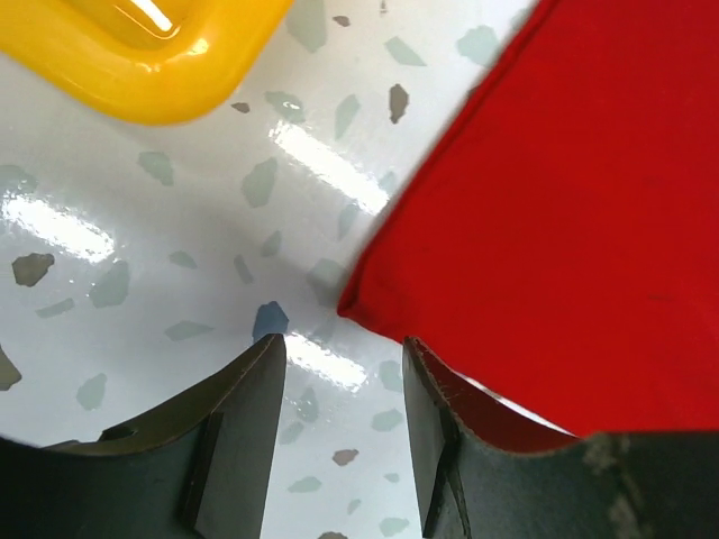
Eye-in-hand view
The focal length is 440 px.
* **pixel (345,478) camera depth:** 190 millimetres
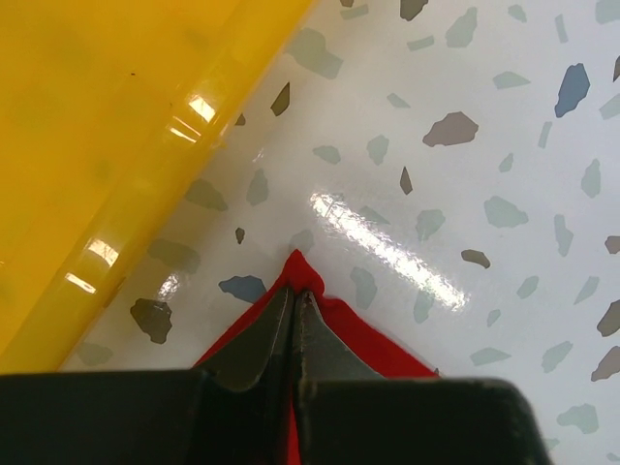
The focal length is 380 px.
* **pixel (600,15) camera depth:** 147 millimetres
